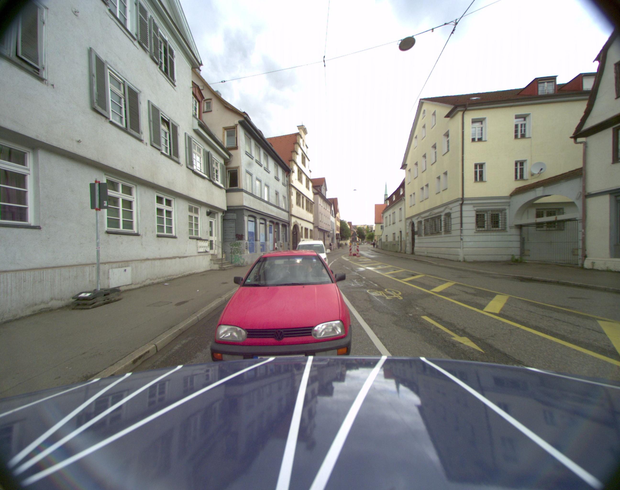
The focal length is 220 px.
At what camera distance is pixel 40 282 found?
4539mm

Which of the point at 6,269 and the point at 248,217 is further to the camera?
the point at 248,217

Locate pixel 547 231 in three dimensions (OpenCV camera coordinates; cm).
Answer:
(1609, -108, 1485)

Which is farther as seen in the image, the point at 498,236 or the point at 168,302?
the point at 498,236

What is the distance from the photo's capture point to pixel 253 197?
15583 mm

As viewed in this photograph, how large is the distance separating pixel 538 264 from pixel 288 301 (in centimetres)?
1746

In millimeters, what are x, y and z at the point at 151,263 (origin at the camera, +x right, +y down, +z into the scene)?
(-5659, 580, 7706)

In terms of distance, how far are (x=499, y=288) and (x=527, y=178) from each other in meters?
12.4

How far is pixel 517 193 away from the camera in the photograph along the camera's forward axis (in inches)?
570

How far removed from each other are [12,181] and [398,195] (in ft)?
119

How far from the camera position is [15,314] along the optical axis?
4157mm

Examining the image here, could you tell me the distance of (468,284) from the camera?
8.47 m

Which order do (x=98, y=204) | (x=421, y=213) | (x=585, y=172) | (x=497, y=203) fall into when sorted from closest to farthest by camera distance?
(x=98, y=204) → (x=585, y=172) → (x=497, y=203) → (x=421, y=213)

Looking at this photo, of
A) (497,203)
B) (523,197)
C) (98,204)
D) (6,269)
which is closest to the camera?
(6,269)

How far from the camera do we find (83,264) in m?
5.52

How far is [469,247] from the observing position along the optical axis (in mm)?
15514

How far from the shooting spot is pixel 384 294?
22.5 feet

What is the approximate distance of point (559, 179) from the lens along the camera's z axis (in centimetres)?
1188

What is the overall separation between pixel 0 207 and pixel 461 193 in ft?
66.6

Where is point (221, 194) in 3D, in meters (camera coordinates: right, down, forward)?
(-5.41, -3.15, 13.08)

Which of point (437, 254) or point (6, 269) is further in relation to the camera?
point (437, 254)

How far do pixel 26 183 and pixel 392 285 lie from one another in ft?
33.4

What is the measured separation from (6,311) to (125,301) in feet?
7.01
